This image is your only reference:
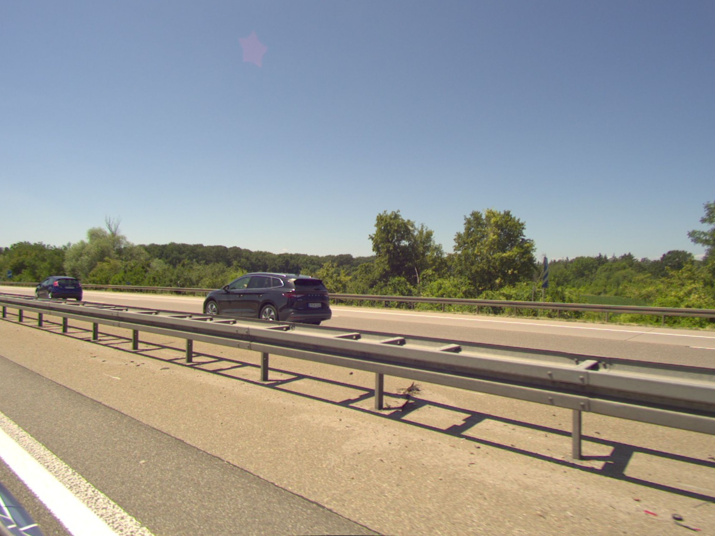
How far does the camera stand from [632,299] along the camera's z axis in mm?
25871

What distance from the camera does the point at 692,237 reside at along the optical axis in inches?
1104

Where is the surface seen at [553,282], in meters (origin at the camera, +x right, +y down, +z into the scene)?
(11.04, 0.77, 25.39)

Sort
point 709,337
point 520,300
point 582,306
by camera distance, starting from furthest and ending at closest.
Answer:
point 520,300 → point 582,306 → point 709,337

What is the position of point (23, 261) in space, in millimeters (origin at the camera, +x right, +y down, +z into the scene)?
(-57920, -1014, 76044)

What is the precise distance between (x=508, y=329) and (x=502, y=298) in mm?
10309

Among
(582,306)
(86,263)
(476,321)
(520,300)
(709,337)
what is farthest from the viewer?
(86,263)

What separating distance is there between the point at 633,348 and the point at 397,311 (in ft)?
18.7

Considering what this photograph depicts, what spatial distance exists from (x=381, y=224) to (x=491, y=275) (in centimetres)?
870

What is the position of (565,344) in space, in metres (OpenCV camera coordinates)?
(5.28, 1.87, 11.43)

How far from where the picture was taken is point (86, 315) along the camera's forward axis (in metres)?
9.42

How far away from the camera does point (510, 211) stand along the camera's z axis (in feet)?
98.4

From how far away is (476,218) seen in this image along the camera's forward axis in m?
29.9

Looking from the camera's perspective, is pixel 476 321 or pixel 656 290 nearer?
pixel 476 321

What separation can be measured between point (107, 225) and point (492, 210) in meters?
67.8

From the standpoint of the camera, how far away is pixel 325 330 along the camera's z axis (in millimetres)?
10793

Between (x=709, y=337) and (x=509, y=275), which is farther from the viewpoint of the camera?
(x=509, y=275)

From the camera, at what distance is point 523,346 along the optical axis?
1047 centimetres

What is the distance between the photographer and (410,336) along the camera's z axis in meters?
12.2

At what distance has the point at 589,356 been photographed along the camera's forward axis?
919 centimetres

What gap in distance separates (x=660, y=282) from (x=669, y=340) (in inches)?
640

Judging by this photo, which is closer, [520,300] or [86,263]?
[520,300]

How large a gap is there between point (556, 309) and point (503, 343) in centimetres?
1132
